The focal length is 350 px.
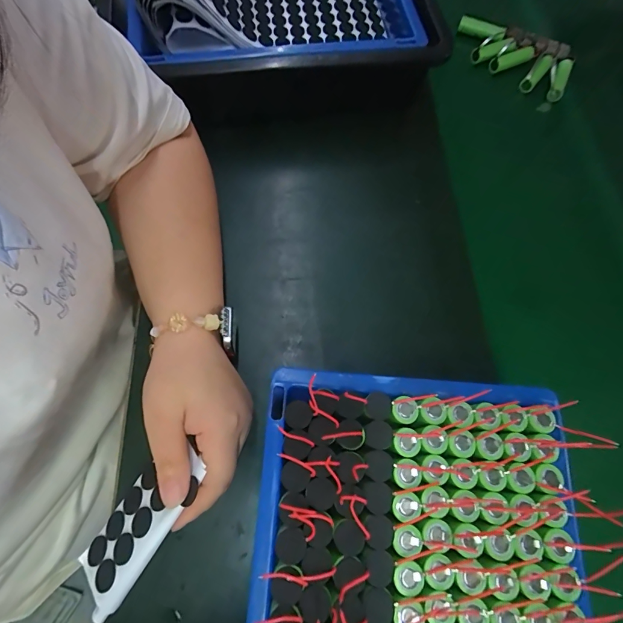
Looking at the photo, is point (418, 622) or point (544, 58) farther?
point (544, 58)

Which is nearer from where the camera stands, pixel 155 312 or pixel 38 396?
pixel 38 396

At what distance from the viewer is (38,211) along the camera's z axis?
207 mm

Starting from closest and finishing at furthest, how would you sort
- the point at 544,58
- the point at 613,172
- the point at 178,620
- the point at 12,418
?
1. the point at 12,418
2. the point at 178,620
3. the point at 544,58
4. the point at 613,172

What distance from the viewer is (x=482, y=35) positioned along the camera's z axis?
0.517 meters

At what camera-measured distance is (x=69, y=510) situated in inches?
11.79

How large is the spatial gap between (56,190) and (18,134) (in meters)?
0.036

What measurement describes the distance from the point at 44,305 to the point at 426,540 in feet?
0.867

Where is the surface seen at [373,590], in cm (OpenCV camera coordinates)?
(3.5, 15.9, 19.8)

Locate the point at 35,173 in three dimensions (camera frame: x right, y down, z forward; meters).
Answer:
(-0.165, -0.083, 0.208)

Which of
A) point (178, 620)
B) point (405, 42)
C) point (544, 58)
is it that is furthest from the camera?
point (544, 58)

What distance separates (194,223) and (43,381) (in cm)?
16.0

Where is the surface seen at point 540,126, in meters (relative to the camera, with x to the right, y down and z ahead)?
(0.342, -0.275, 0.519)

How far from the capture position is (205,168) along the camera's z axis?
1.077ft

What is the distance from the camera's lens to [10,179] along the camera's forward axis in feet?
0.638

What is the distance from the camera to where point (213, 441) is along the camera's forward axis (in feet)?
0.744

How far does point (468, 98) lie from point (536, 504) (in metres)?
0.544

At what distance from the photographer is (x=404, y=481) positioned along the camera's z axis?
218 mm

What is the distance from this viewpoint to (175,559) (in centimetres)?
26.6

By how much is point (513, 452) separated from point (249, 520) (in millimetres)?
200

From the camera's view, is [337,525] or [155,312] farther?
[155,312]

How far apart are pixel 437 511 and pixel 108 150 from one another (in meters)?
0.332

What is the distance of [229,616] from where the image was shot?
256 mm
